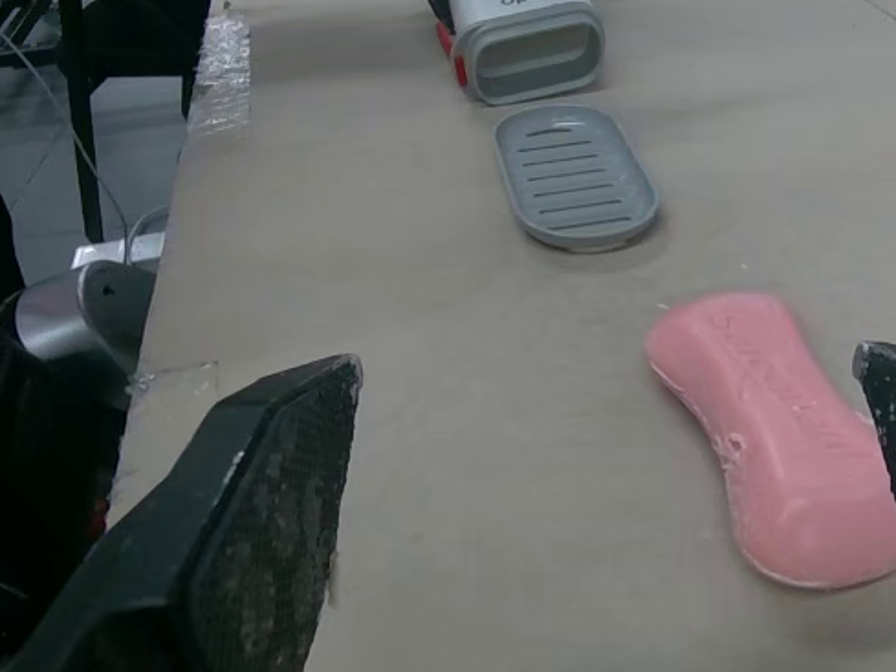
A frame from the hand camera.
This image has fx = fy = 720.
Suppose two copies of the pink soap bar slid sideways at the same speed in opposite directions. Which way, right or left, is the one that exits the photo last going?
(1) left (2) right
(1)
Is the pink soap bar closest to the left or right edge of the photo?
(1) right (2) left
(1)
